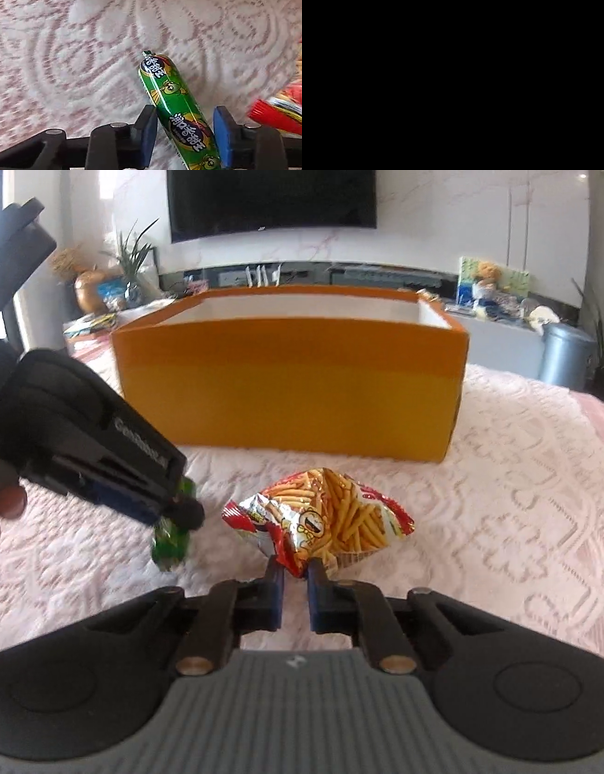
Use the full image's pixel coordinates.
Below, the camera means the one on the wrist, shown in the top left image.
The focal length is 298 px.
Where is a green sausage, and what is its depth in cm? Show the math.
Pixel: (180, 120)
Opposite edges: (166, 132), (201, 112)
Span in pixels = sqrt((201 - 166)^2 + (132 - 112)^2) = 40 px
Real span ≈ 2.1 cm
Distance = focal length * real span / span in pixels = 298 * 2.1 / 40 = 15.6 cm
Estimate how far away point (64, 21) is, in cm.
18.8
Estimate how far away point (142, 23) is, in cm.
20.2
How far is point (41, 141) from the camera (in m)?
0.087
